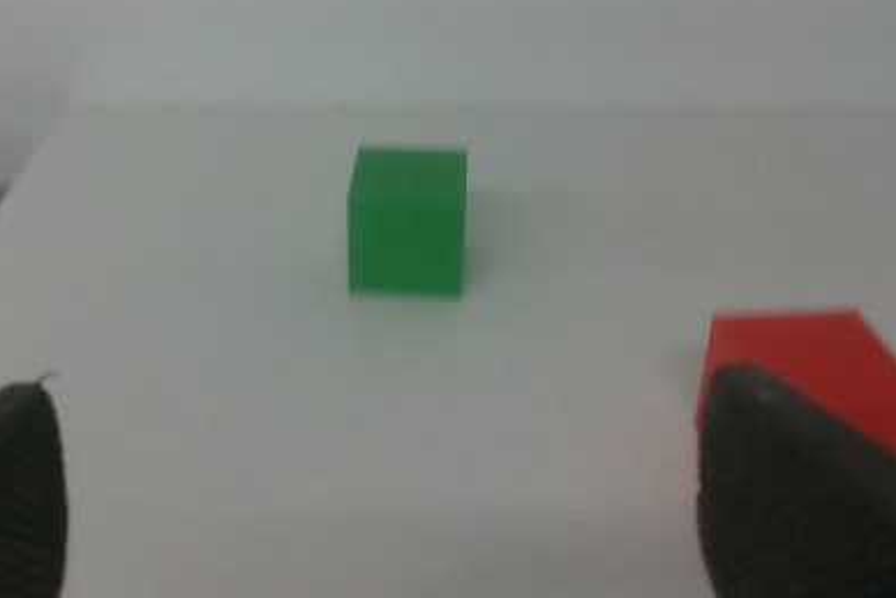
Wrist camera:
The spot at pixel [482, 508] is zero centimetres above the table.
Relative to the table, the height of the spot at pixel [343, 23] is six centimetres.
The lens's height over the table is twenty-seven centimetres.
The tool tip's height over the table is eighteen centimetres.
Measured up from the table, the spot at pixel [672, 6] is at seven centimetres.
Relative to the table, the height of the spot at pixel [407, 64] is three centimetres.
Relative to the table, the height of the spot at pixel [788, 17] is six centimetres.
